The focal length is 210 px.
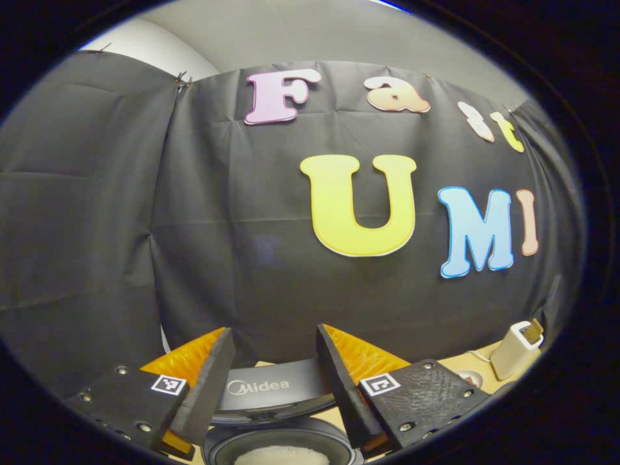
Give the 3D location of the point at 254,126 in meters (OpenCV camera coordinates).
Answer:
(-0.187, -0.442, 0.638)

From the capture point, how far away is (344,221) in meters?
0.57

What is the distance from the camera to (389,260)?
1.860 ft

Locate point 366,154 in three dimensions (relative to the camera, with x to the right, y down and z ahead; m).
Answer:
(0.186, -0.275, 0.593)

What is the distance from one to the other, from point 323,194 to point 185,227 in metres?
0.46

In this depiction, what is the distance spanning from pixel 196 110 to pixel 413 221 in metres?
0.98

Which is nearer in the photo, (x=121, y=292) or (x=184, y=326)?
(x=121, y=292)

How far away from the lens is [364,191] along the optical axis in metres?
0.58

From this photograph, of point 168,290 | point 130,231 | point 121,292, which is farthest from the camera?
point 168,290

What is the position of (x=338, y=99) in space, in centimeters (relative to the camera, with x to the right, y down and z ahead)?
(13.2, -56.4, 62.5)

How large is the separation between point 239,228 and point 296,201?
0.645ft

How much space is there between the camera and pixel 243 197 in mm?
612

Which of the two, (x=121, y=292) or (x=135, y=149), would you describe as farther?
(x=135, y=149)

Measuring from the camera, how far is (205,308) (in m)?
0.59

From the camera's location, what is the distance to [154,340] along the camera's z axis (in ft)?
1.60

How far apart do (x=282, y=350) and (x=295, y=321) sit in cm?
15.1

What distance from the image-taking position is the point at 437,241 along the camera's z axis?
557mm

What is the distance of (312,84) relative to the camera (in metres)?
0.64

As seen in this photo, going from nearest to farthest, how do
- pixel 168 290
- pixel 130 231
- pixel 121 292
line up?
pixel 121 292 → pixel 130 231 → pixel 168 290

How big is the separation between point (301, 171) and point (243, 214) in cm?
23.4

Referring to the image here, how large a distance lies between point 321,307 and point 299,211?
330 millimetres

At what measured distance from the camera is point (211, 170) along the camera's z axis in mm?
629
